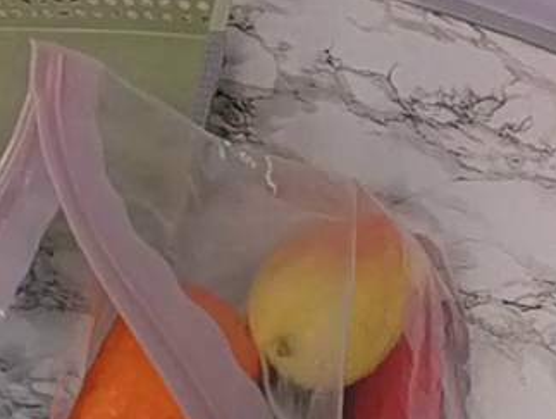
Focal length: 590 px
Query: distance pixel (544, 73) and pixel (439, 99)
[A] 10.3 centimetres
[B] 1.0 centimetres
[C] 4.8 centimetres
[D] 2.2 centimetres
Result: [A]
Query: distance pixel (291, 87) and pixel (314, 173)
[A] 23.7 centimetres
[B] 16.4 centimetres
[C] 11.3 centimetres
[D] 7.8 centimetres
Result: [D]
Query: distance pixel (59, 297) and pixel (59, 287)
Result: 0.7 centimetres.
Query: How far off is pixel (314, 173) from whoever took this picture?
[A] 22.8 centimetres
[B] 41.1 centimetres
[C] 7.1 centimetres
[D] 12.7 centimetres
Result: [B]
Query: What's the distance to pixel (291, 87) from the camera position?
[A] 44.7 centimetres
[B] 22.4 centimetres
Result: [A]
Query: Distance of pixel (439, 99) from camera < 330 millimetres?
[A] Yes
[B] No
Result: [B]
